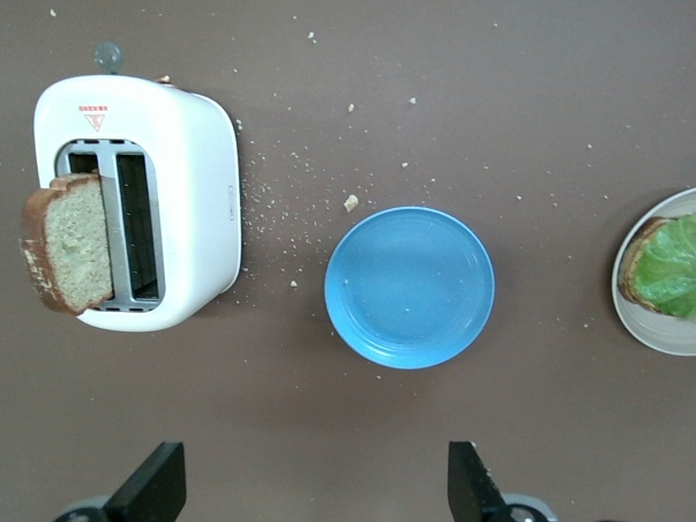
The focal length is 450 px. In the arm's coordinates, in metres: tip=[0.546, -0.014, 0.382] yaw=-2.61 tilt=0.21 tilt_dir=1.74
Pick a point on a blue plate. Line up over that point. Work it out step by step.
Blue plate: at (410, 274)
Going straight down, the gripper lands at: (361, 243)
Offset right in the image: about 0.058 m
Offset up in the image: about -0.040 m
Image right, in the arm's axes = (cos(yaw), sin(yaw)) = (cos(-2.61), sin(-2.61)) = (-0.862, -0.507)
Image up, in the arm's axes = (-sin(yaw), cos(yaw)) = (0.507, -0.862)
Move = offset right * image right + offset up * image up = 0.058 * (-0.862, -0.507) + (-0.040) * (0.507, -0.862) = (-0.070, 0.005) m
New position = tip + move = (0.546, -0.014) + (-0.070, 0.005) = (0.476, -0.009) m
Length of the move = sqrt((-0.070)^2 + 0.005^2) = 0.070 m
Lined up to begin with (within 0.02 m)? 0.070 >= 0.02, so no
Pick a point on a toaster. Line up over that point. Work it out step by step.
Toaster: at (159, 144)
Going straight down, the gripper lands at: (361, 243)
Offset right in the image: about -0.159 m
Offset up in the image: about 0.113 m
Image right, in the arm's axes = (cos(yaw), sin(yaw)) = (cos(-2.61), sin(-2.61)) = (-0.862, -0.507)
Image up, in the arm's axes = (-sin(yaw), cos(yaw)) = (0.507, -0.862)
Move = offset right * image right + offset up * image up = -0.159 * (-0.862, -0.507) + 0.113 * (0.507, -0.862) = (0.194, -0.017) m
New position = tip + move = (0.546, -0.014) + (0.194, -0.017) = (0.740, -0.031) m
Length of the move = sqrt(0.194^2 + (-0.017)^2) = 0.195 m
Lined up to begin with (within 0.02 m)? 0.195 >= 0.02, so no
